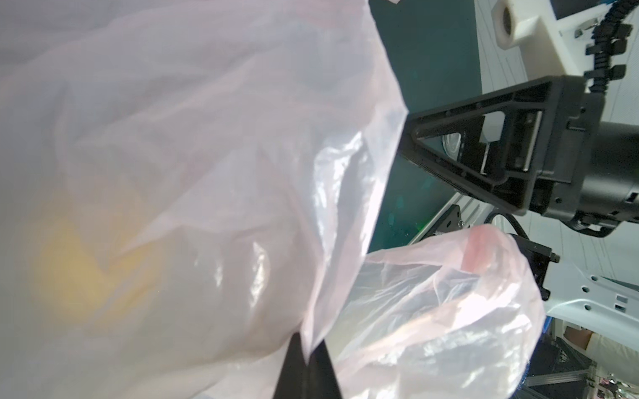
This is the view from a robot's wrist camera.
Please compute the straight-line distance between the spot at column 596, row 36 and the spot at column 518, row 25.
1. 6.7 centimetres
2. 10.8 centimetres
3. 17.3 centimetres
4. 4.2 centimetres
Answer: 4
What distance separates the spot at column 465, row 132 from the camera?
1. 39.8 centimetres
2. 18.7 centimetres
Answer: 2
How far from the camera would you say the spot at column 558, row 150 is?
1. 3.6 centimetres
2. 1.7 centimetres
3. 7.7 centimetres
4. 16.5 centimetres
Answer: 4
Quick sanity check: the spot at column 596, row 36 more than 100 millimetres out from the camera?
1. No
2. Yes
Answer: 2
